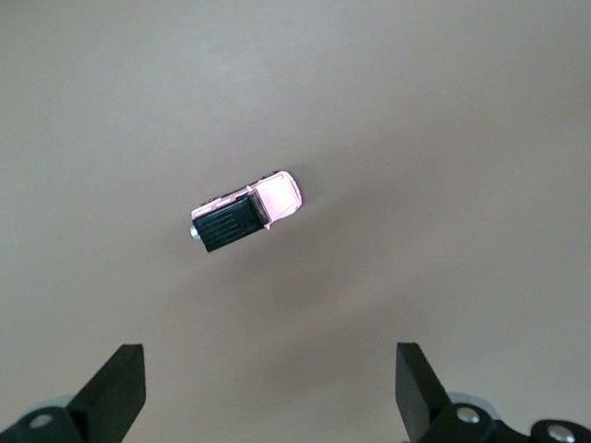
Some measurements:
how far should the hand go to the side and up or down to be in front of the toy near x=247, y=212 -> 1.8 inches to the left, 0.4 inches up.
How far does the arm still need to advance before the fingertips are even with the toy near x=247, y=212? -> 12.2 inches.
